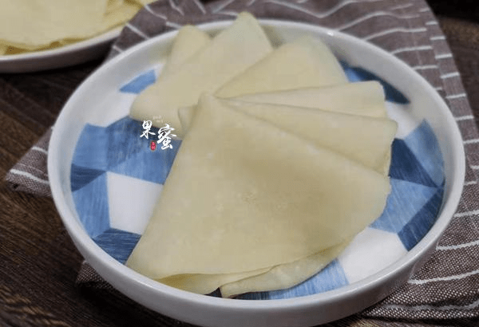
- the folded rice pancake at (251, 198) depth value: 42 centimeters.
